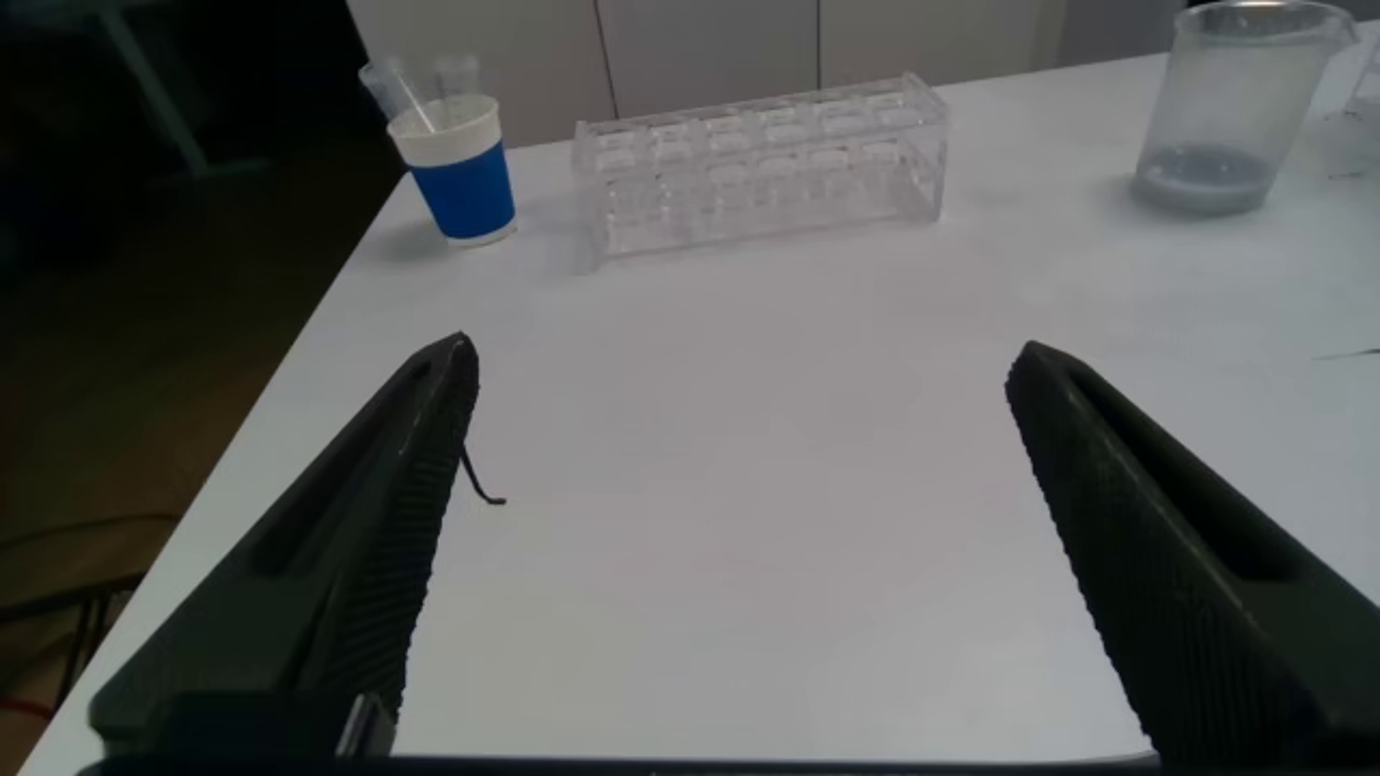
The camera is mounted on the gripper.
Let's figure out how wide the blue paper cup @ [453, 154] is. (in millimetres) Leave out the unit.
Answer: 63
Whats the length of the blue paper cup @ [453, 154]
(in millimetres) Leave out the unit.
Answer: 101
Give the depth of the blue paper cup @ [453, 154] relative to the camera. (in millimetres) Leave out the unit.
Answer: 476
